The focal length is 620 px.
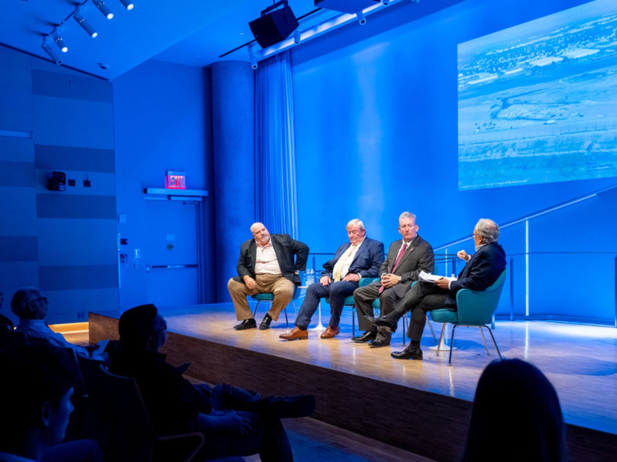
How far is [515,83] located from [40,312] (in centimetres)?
578

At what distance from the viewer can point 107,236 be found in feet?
29.2

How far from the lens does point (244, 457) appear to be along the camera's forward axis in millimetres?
3502

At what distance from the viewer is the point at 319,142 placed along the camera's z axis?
386 inches

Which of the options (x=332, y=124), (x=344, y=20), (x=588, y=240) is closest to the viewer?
(x=588, y=240)

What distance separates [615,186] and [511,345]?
7.38 feet

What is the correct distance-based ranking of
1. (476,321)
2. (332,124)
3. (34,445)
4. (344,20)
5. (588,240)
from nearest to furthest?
1. (34,445)
2. (476,321)
3. (588,240)
4. (344,20)
5. (332,124)

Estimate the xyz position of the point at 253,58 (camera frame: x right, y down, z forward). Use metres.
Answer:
(-0.73, -2.28, 8.22)

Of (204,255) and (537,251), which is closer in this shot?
(537,251)

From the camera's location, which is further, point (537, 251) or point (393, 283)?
point (537, 251)

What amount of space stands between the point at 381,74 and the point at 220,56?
279 centimetres

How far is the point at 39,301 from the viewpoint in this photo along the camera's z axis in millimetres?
3790

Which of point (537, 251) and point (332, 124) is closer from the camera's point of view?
point (537, 251)

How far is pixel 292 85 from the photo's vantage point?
33.0ft

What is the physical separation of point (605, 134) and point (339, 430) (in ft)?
14.8

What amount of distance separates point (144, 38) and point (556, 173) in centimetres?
502

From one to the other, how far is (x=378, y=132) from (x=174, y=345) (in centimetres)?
448

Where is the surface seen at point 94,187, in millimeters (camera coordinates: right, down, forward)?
(-2971, -611, 8744)

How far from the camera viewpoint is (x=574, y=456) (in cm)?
279

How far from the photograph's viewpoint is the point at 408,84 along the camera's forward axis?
844cm

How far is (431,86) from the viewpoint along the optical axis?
8138 millimetres

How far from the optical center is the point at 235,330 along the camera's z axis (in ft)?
20.0

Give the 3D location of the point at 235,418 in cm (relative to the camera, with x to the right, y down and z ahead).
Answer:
(-29, 73, 244)
